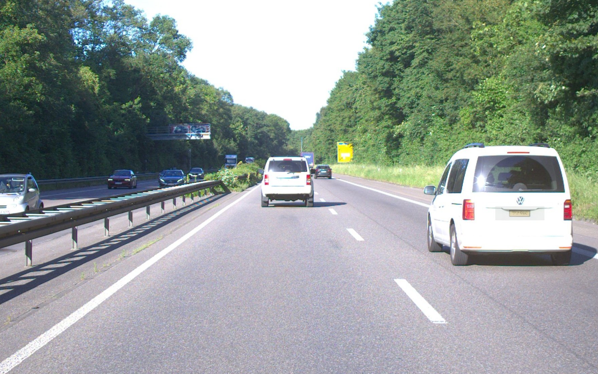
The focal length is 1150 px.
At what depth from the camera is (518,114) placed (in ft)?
202

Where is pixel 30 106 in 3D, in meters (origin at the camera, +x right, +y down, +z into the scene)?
(-17.74, -5.30, 76.29)

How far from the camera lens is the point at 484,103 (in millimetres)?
77582

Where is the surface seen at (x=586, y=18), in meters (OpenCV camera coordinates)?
(9.44, -5.47, 37.75)

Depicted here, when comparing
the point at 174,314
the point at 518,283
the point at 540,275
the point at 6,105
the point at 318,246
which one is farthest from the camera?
the point at 6,105

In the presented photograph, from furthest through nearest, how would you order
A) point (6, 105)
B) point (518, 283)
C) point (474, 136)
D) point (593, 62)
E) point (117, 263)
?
point (474, 136), point (6, 105), point (593, 62), point (117, 263), point (518, 283)

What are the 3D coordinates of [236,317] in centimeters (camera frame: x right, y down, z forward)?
(-63, 130, 1157)

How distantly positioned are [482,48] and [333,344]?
235 ft

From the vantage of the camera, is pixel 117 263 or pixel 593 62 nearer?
pixel 117 263

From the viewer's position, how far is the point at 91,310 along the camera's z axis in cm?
1203

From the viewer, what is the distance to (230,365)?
8.84 metres

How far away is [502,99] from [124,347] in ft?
186

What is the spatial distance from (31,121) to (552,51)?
42.9 metres

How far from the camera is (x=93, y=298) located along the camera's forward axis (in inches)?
514

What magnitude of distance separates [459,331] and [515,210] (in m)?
5.21

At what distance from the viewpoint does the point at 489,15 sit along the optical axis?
79266 mm

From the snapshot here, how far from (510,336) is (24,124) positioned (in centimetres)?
7086

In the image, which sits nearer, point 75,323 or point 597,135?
point 75,323

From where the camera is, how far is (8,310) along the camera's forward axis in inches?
492

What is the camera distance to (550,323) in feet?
36.8

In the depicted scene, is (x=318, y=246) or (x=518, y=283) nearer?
(x=518, y=283)

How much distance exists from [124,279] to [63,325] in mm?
4333

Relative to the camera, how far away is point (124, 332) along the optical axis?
1062 cm
